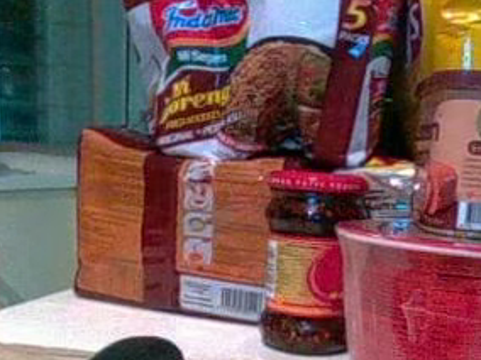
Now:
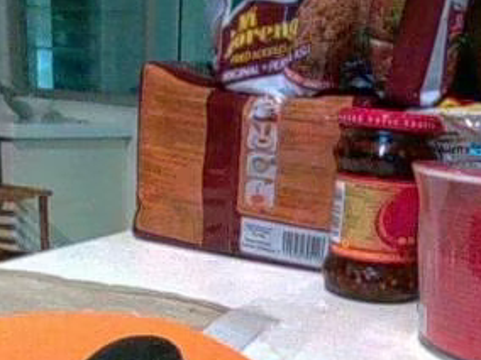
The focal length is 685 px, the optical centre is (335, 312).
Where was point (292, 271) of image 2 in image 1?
[231, 325]
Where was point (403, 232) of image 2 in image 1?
[334, 287]
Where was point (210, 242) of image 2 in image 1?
[151, 299]
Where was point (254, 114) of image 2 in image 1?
[190, 176]
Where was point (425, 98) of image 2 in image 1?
[352, 159]
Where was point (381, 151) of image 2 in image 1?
[310, 211]
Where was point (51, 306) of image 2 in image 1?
out of view
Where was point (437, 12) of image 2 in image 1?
[359, 80]
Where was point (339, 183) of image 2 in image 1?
[272, 242]
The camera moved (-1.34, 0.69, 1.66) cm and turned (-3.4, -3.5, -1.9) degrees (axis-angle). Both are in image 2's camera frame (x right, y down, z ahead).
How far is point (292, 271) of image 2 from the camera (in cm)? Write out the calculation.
Same point in image 1: (231, 325)
Lens distortion: small
With the camera's turn undone = (231, 325) rotated by (3.4, 3.5, 1.9) degrees = (274, 282)
Disparity in x = 274 - 292 = -18 px
Pixels from centre = 274 - 335 = -61 px
Depth = (focal length * move right - pixels from centre * move ahead) / disparity = (685 * (-1.34) - (-61) * 1.66) / (-18) = (-917.9 - (-101.26)) / (-18) = -816.64 / (-18) = 45.4 cm
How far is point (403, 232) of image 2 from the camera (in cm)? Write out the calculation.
Same point in image 1: (334, 287)
Lens distortion: small
With the camera's turn undone = (334, 287) rotated by (3.4, 3.5, 1.9) degrees = (377, 247)
Disparity in x = 377 - 403 = -26 px
Pixels from centre = 377 - 335 = 42 px
Depth = (focal length * move right - pixels from centre * move ahead) / disparity = (685 * (-1.34) - 42 * 1.66) / (-26) = (-917.9 - 69.72) / (-26) = -987.62 / (-26) = 38.0 cm
